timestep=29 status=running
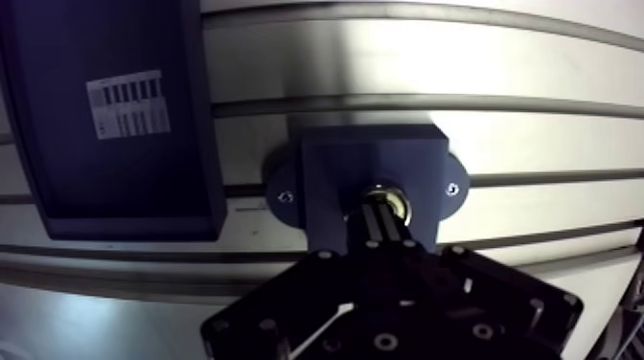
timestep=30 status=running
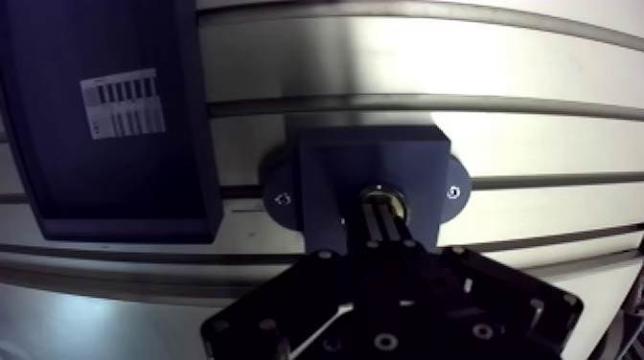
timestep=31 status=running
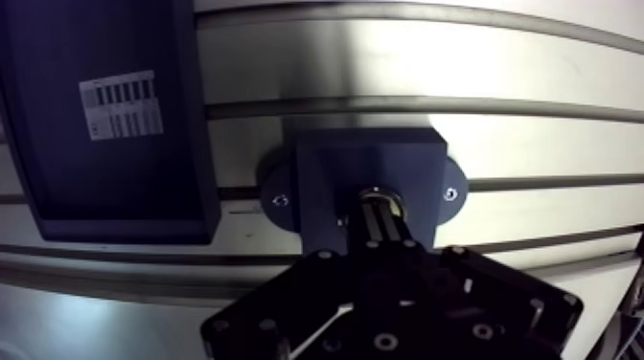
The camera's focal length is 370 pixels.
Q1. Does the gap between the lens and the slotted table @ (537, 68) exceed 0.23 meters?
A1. no

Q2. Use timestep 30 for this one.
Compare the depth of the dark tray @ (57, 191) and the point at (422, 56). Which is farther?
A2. dark tray @ (57, 191)

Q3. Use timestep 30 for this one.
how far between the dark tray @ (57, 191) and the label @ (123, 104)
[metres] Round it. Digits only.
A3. 0.09

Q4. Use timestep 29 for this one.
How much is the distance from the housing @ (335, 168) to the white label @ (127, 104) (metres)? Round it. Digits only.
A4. 0.12

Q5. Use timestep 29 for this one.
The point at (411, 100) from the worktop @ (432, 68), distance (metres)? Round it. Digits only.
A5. 0.02

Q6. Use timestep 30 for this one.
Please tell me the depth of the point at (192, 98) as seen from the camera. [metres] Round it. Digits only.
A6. 0.17

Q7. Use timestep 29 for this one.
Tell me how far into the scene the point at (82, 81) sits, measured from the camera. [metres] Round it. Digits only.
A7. 0.18

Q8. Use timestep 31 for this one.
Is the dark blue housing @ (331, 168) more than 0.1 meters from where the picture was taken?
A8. yes

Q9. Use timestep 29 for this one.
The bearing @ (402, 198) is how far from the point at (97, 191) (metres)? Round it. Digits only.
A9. 0.19

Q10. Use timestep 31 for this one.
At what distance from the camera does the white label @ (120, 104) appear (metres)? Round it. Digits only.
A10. 0.18

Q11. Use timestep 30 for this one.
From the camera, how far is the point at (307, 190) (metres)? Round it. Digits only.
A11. 0.18

